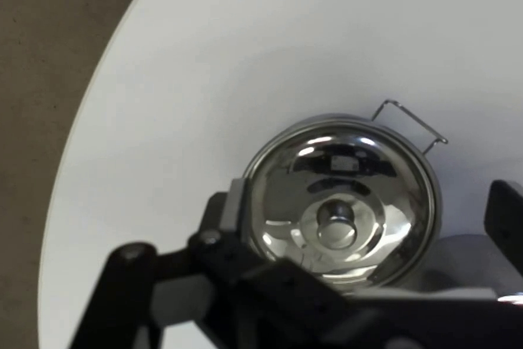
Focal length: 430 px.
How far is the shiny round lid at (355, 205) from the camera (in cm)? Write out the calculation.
Physical span ≈ 9.5 cm
Edges: (254, 159), (430, 239)
Span in pixels = √((430 − 254)² + (239 − 159)²) = 193 px
Depth = focal length × physical span ÷ span in pixels = 430 × 9.5 ÷ 193 = 21.2 cm
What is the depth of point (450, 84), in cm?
23.1
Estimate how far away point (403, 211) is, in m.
0.21
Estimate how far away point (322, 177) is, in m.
0.21
